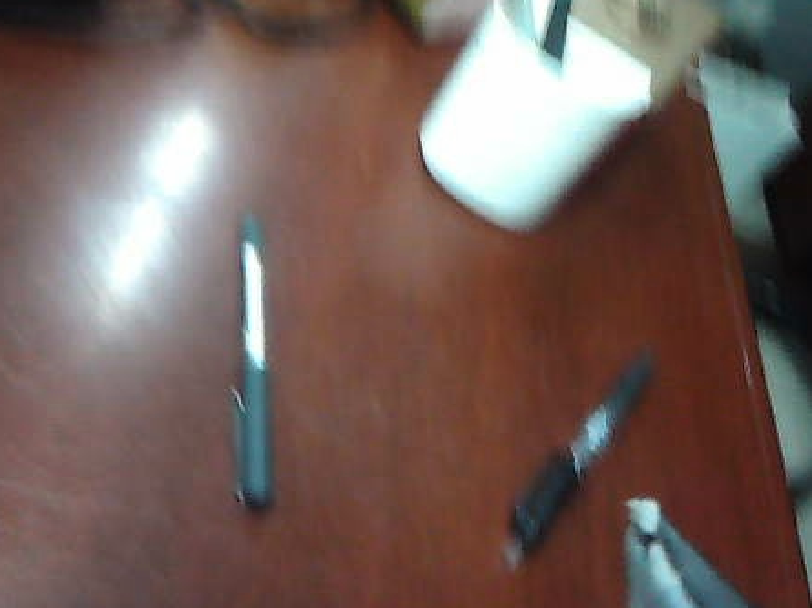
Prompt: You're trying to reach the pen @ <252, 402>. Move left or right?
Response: left

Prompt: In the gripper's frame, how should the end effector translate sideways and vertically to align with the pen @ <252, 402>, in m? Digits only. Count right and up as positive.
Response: [-0.045, -0.157]

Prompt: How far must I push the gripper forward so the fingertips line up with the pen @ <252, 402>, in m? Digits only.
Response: 0.184

